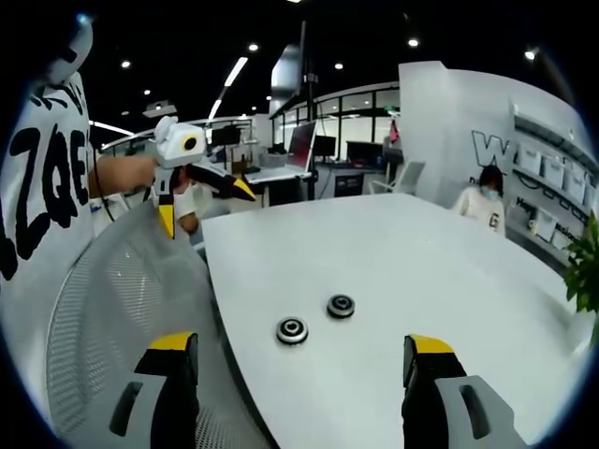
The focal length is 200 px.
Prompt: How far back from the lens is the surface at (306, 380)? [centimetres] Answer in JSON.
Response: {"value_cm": 18.8}

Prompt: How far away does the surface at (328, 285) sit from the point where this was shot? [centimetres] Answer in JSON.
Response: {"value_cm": 34.2}

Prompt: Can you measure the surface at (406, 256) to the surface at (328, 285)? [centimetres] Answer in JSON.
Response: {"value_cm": 22.0}

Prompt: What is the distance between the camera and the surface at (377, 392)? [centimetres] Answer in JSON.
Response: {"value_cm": 16.5}

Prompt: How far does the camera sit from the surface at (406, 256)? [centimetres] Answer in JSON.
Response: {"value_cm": 42.1}

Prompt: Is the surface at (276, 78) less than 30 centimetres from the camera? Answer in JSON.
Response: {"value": false}

